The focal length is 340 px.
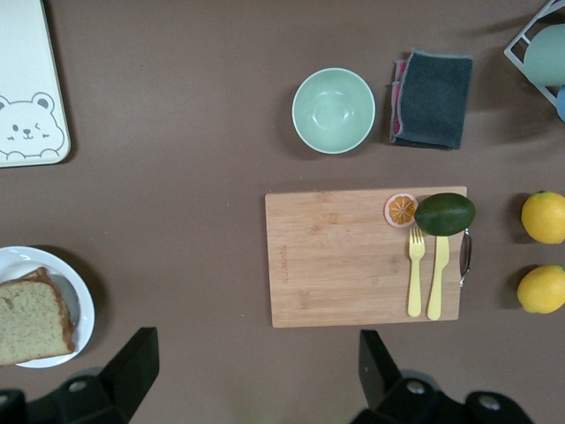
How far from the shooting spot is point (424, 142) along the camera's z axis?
52.5cm

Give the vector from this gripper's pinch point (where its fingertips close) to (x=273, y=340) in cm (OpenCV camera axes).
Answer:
(-1.0, 17.3, 46.1)

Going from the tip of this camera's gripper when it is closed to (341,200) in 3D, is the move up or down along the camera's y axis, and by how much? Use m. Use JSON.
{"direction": "up", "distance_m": 0.082}

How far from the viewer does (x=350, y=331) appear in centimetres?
62.0

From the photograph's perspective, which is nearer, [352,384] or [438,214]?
[438,214]

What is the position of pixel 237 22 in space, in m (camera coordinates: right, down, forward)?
(-0.073, -0.294, 0.523)

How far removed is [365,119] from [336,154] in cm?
7.5

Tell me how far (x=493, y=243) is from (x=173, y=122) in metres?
0.58

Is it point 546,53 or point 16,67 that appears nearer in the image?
point 546,53

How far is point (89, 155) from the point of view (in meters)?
0.56

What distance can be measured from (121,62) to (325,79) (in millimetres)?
322

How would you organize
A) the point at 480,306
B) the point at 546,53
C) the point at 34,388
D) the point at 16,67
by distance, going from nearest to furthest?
1. the point at 546,53
2. the point at 16,67
3. the point at 480,306
4. the point at 34,388

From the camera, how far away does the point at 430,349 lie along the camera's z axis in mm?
625

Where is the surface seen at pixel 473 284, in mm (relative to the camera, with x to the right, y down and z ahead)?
(335, 127, 601)

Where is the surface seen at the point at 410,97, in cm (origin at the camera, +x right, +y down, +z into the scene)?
(19.0, -17.6, 51.5)

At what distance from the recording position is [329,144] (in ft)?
1.74

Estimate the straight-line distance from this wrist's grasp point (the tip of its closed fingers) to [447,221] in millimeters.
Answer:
427

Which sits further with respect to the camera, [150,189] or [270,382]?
[270,382]

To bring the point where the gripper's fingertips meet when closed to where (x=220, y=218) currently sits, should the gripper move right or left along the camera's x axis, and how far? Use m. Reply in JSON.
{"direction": "left", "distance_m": 0.099}

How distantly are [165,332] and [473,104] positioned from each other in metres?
0.66

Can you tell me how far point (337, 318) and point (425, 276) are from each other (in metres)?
0.17

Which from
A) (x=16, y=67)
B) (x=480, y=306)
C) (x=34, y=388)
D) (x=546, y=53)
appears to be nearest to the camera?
(x=546, y=53)

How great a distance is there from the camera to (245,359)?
0.63 m

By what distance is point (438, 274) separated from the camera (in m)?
0.58

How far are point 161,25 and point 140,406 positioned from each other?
26.92 inches

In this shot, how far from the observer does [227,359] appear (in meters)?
0.63

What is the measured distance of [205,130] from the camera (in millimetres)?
554
